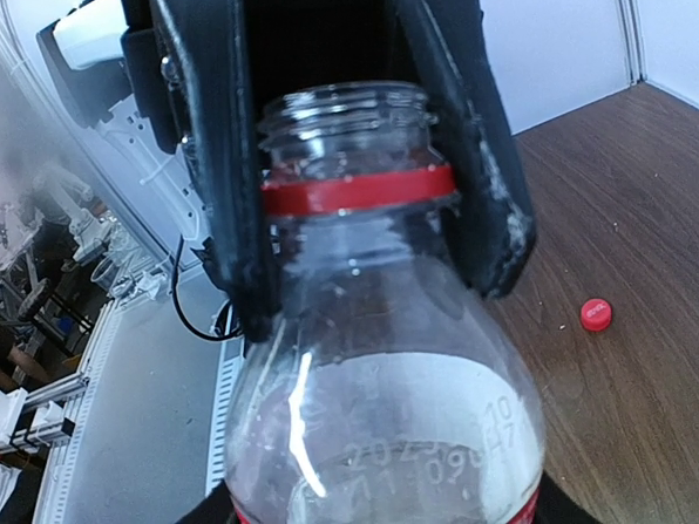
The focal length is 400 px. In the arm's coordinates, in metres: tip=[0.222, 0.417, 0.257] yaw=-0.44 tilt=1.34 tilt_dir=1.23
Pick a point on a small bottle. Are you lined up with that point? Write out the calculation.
Small bottle: at (385, 417)
Going straight down, the gripper lands at: (385, 453)
Error right in the image ≈ 0.016 m
Error up in the image ≈ -0.011 m, after correcting for the viewing angle (in raw pixels, the point is above the landing spot)
Image right, in the arm's axes = (cos(yaw), sin(yaw)) = (cos(-0.44), sin(-0.44)) = (0.905, -0.426)
Image up, in the arm's axes = (-sin(yaw), cos(yaw)) = (0.426, 0.905)
Move = error right × image right + error up × image up = 0.016 × (0.905, -0.426) + (-0.011) × (0.426, 0.905) = (0.010, -0.017) m
Goal = tip + move = (0.222, 0.417) + (0.010, -0.017) = (0.232, 0.400) m
Length of the move = √(0.010² + (-0.017)²) = 0.01972 m
Lined up (within 0.02 m)? 0.01972 < 0.02, so yes
